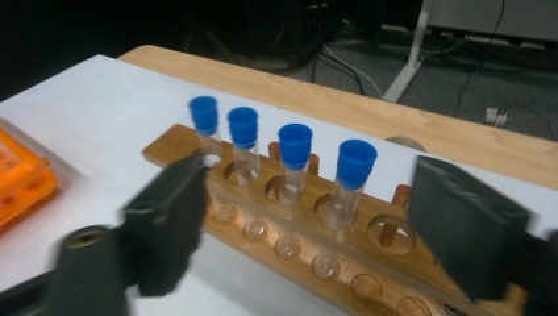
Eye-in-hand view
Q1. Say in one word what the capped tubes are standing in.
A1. Rack

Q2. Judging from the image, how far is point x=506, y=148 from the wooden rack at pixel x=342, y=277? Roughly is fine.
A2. 25 centimetres

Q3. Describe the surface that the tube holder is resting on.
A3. White tabletop with a wooden edge

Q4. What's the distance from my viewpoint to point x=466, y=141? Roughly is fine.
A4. 32 centimetres

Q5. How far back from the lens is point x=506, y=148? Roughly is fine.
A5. 31 centimetres

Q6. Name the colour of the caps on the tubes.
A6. Blue

